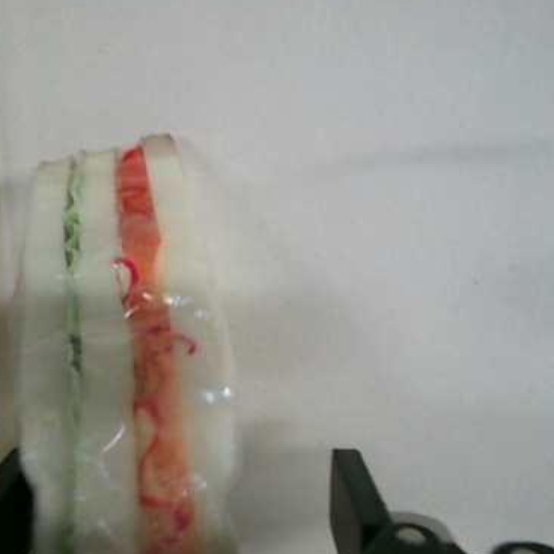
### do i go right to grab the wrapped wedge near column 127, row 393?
No

